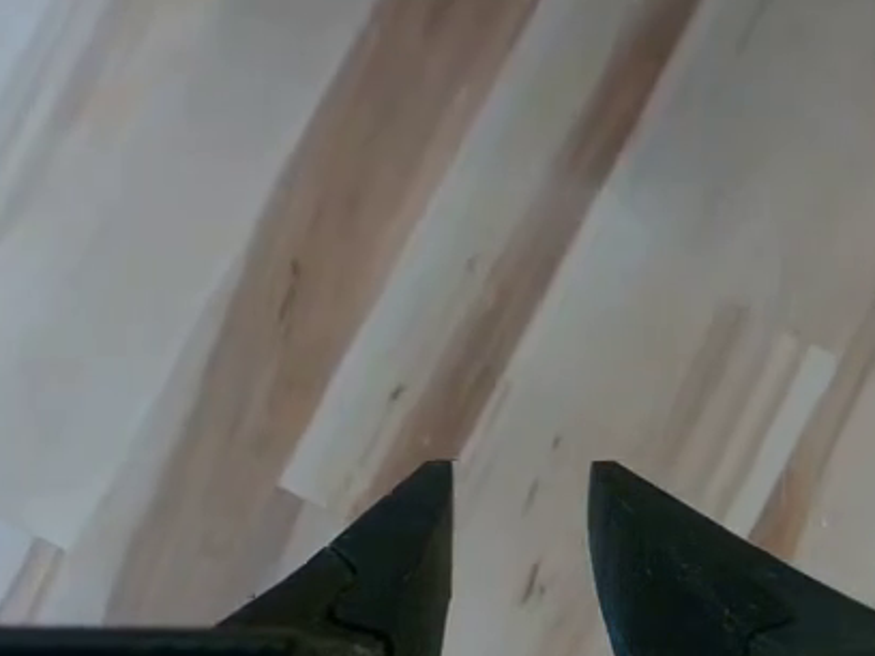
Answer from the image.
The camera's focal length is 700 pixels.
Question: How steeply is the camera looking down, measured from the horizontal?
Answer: About 84 deg.

